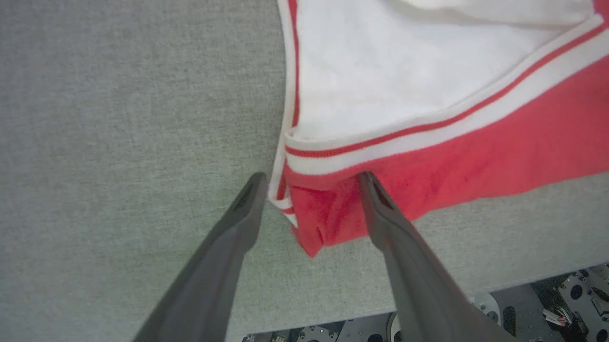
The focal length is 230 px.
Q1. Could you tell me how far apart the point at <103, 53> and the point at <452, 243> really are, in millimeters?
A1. 194 millimeters

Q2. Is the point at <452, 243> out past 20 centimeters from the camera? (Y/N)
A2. N

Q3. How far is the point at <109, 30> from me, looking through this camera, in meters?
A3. 0.099 meters

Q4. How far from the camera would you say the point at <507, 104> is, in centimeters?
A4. 10.6 centimeters

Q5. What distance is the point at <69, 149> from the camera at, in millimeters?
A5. 104 millimeters

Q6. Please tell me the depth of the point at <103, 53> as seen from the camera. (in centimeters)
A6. 10.0 centimeters

